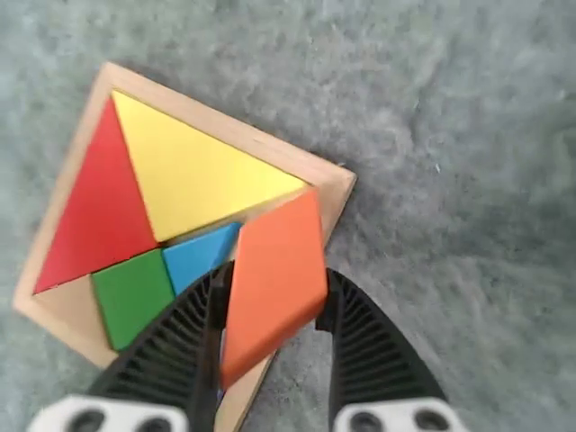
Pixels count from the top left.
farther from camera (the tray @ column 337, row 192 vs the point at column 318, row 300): the tray @ column 337, row 192
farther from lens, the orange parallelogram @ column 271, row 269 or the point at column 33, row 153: the point at column 33, row 153
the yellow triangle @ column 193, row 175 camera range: 16.7 cm
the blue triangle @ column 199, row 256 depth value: 16.5 cm
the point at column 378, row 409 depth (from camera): 7.6 cm
